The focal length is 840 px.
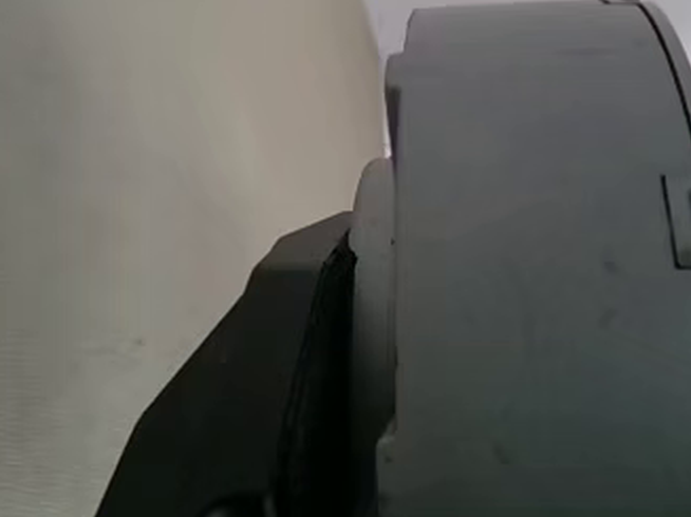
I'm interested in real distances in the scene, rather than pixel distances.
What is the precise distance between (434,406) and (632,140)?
0.098 ft

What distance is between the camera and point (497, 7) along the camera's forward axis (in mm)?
89

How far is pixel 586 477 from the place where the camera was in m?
0.062

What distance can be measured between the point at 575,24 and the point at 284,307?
42mm

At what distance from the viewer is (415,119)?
77 mm

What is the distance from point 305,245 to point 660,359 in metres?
0.038

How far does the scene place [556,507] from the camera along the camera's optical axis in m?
0.062

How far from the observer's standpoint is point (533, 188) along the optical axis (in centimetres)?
7.1

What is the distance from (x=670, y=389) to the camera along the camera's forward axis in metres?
0.063

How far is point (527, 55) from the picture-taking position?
8.0 cm

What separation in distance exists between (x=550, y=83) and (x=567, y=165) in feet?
0.034

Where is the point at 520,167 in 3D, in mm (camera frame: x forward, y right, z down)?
(73, 16, -8)

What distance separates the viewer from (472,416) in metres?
0.064

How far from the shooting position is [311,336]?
7.2cm

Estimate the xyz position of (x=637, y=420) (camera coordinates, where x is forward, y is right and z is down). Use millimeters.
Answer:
(62, 22, 12)

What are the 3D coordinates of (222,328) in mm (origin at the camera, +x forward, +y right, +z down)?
(75, -10, 6)
